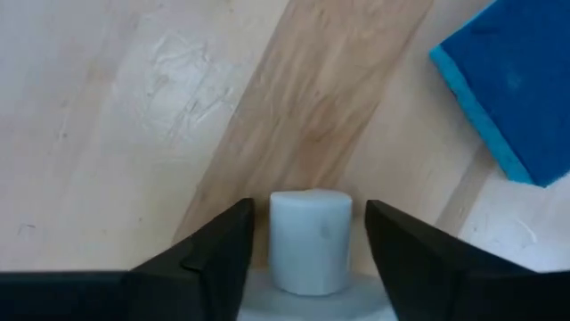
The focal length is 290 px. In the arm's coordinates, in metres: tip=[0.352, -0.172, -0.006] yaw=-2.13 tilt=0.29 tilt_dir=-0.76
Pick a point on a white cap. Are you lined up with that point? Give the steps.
White cap: pixel (310, 241)
Where the gripper would land: (313, 213)
Offset right in the picture ≈ -0.004 m
Offset up in the picture ≈ -0.004 m
Picture right, in the arm's axes = (cos(yaw), sin(yaw)) = (cos(-2.13), sin(-2.13)) = (-0.531, -0.848)
Picture up, in the arm's axes = (-sin(yaw), cos(yaw)) = (0.848, -0.531)
Move = offset right · picture right + offset up · picture up = -0.004 · (-0.531, -0.848) + (-0.004) · (0.848, -0.531) = (-0.001, 0.006) m
Goal = tip + move = (0.352, -0.172) + (-0.001, 0.006) = (0.351, -0.166) m
Distance to move = √((-0.001)² + 0.006²) = 0.006 m
Lined up (within 0.02 m)? 0.006 < 0.02, so yes
